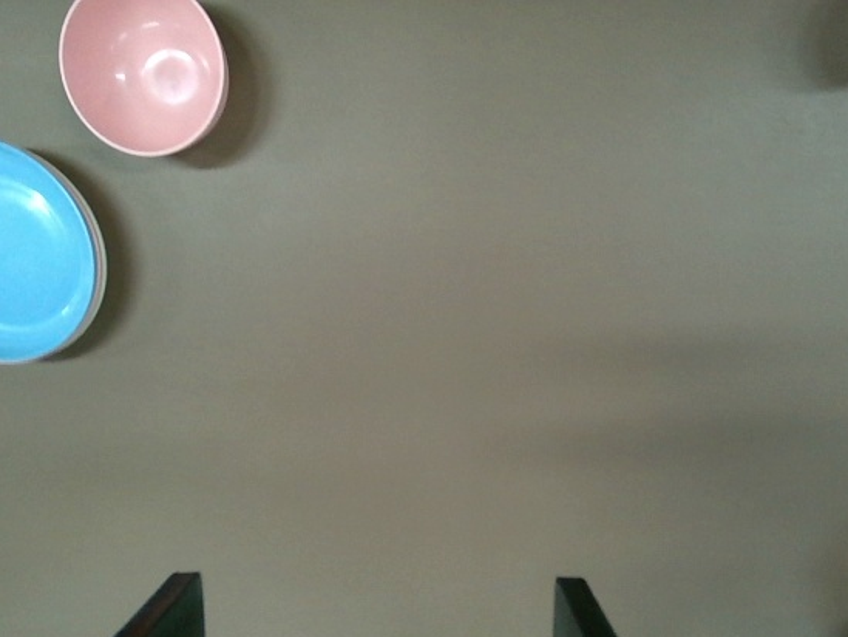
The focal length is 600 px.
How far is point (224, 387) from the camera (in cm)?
59.1
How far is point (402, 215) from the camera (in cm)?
54.0
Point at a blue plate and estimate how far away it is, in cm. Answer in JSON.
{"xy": [13, 262], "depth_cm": 56.1}
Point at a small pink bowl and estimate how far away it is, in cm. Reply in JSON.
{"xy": [144, 68], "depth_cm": 51.5}
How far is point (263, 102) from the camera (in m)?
0.525
